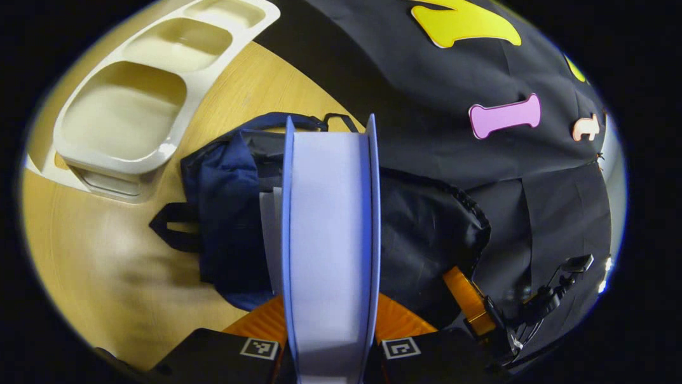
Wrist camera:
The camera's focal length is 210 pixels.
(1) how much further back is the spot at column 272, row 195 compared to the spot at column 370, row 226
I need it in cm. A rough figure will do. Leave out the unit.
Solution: 18
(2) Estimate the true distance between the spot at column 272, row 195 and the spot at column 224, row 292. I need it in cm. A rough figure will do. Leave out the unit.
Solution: 16
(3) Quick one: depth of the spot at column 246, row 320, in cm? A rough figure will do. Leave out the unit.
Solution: 8
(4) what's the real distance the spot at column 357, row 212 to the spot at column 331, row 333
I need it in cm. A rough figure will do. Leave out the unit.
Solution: 7
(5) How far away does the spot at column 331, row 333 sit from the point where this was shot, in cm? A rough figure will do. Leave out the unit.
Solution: 8
